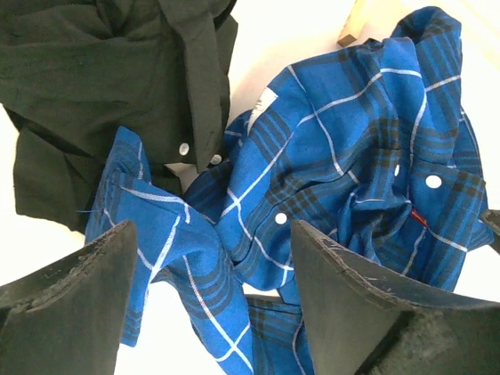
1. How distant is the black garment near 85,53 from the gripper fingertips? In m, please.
0.156 m.
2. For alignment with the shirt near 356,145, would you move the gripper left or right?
Right.
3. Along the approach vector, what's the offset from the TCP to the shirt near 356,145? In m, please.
0.144 m.
